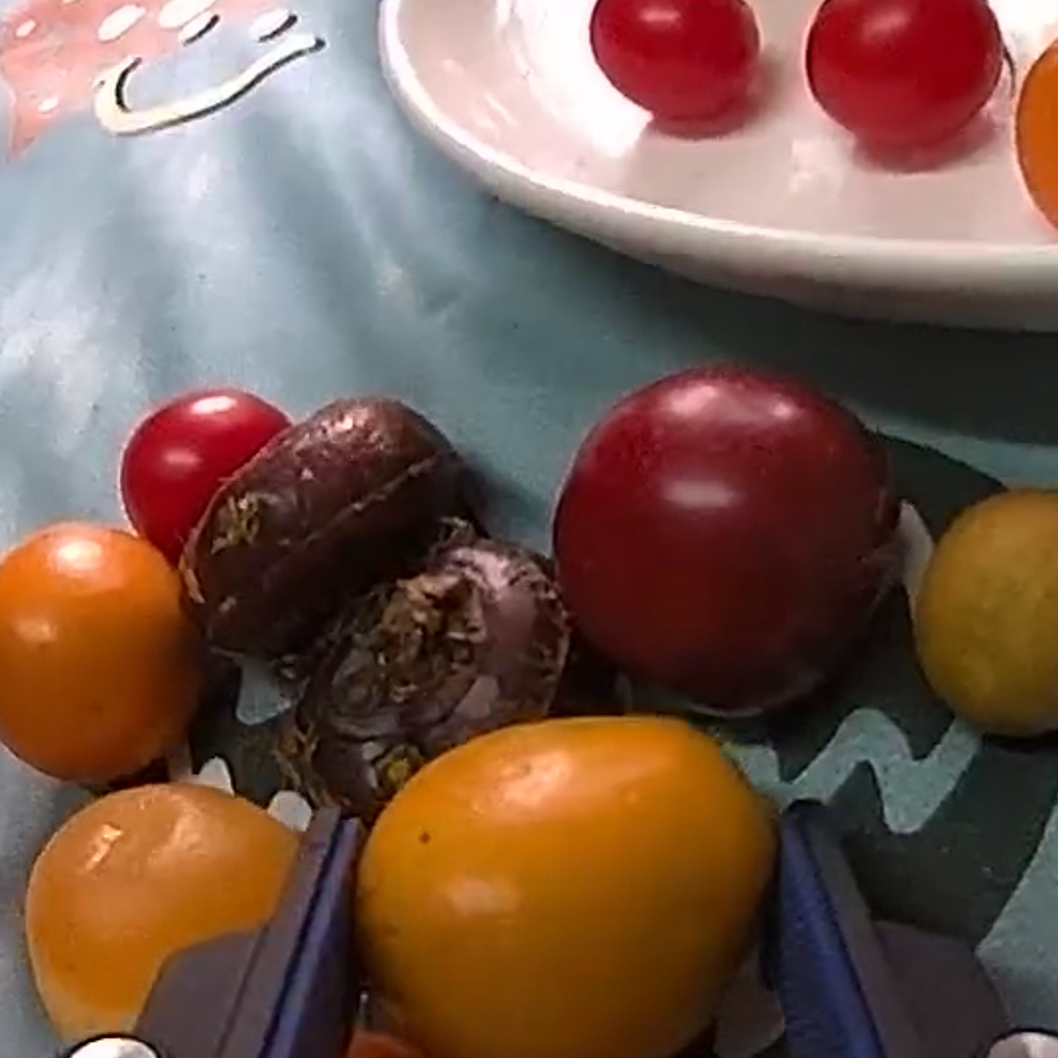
If this photo were flipped upside down, would the yellow-orange fruit at (564, 901) appear above the dark red plum?
(a) yes
(b) no

(a) yes

Swinging the camera to the left, is the dark red plum lost from view earlier or later than the middle of the current shot?
(a) later
(b) earlier

(b) earlier

Trimming one side off the image so that the dark red plum is cut out, which side goes, the right or left?
(a) left
(b) right

(b) right

